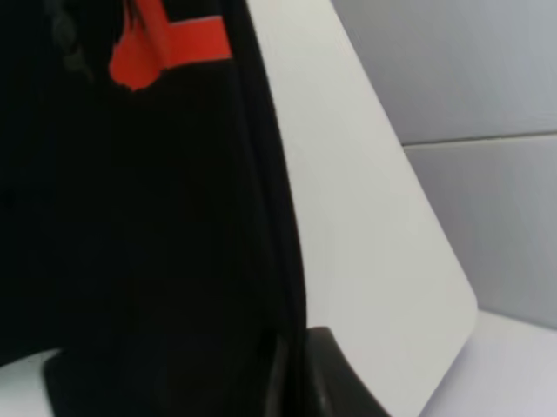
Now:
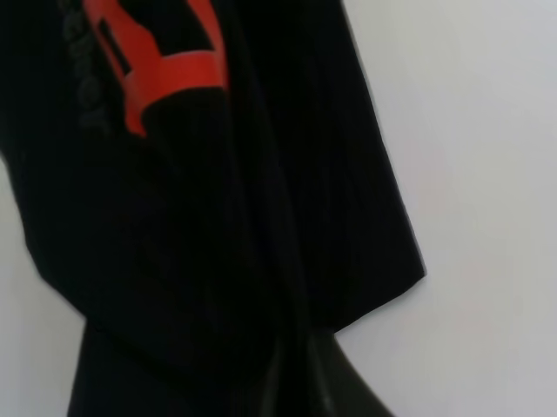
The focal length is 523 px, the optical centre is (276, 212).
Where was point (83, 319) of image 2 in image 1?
out of view
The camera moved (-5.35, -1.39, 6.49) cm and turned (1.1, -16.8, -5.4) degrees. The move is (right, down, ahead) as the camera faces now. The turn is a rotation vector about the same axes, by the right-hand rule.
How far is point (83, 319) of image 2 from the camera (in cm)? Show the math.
Match in image 1: out of view, so can't triangulate
Depth by eye ≈ 22.4 cm
